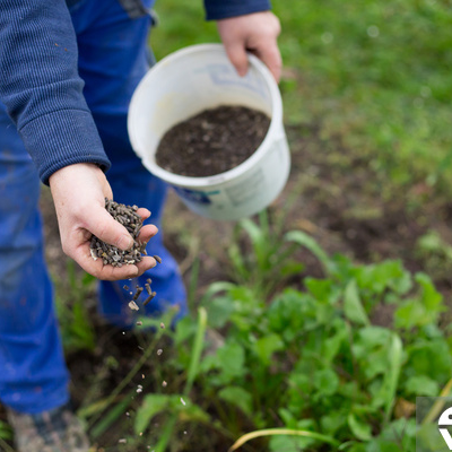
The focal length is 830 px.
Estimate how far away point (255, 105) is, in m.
1.234
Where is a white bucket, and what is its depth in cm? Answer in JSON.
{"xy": [196, 96], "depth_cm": 125.8}
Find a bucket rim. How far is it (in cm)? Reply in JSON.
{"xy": [246, 163], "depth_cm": 110.7}
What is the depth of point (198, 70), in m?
1.227
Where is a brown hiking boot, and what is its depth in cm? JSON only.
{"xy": [53, 443], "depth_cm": 124.2}
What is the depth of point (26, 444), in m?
1.247
